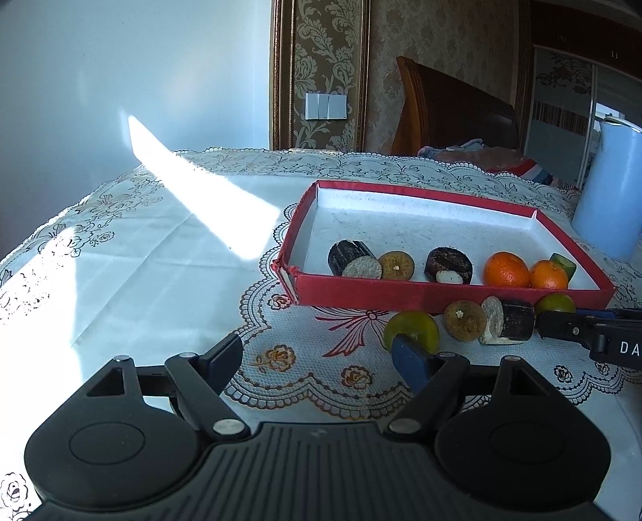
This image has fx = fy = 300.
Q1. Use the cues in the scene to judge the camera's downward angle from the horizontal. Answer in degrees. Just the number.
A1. 33

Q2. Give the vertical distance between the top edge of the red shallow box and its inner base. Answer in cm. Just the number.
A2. 3.0

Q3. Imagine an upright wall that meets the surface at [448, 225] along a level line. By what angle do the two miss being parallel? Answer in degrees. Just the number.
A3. 87

